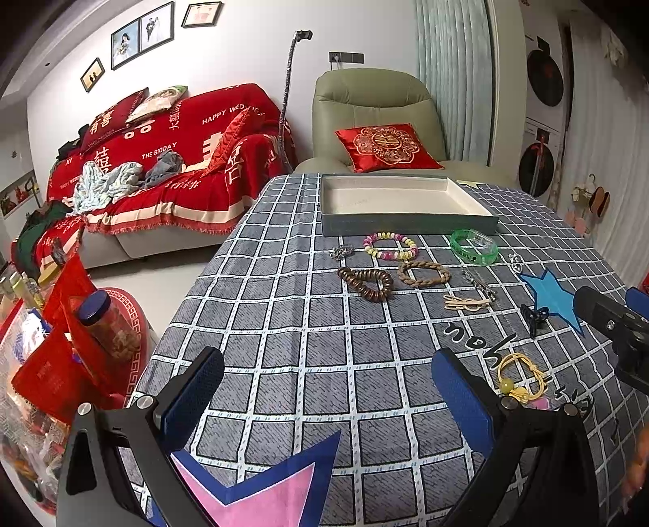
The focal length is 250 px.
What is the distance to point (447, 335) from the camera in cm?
20.9

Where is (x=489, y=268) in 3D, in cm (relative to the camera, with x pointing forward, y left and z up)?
(28.3, -21.5, 1.1)

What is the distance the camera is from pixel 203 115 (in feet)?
4.071

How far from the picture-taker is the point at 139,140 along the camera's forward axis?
120.7cm

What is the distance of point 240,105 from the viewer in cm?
125.3

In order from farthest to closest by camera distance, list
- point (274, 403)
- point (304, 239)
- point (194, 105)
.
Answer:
point (194, 105) → point (304, 239) → point (274, 403)

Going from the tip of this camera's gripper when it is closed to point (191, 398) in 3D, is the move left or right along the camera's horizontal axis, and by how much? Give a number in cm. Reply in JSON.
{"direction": "left", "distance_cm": 4.9}

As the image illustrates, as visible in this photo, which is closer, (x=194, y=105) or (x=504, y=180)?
(x=504, y=180)

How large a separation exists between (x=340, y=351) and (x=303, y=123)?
1.800 m

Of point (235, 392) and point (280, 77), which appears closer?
point (235, 392)

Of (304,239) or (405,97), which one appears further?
(405,97)

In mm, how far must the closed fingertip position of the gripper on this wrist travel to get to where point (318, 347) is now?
84

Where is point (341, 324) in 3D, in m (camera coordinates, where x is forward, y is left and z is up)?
(0.228, -0.013, -0.044)

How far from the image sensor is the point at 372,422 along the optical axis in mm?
153

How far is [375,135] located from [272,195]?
0.816m

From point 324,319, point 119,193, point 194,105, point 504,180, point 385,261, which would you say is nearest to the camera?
point 324,319

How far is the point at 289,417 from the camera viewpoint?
0.160 meters

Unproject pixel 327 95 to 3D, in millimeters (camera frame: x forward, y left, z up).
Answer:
(1141, 0, 1022)

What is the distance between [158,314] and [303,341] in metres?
1.129

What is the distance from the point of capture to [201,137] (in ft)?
4.251

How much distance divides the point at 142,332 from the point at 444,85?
188.1cm

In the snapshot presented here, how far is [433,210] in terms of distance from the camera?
1.361 feet

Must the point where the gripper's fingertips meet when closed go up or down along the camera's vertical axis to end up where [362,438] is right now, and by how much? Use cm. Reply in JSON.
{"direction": "down", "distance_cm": 7.5}

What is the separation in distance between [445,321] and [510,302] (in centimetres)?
9.8

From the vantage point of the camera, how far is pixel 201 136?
4.245 ft

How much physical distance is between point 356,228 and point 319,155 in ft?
3.558

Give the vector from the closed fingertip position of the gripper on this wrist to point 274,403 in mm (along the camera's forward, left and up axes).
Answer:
(38, 40, -60)
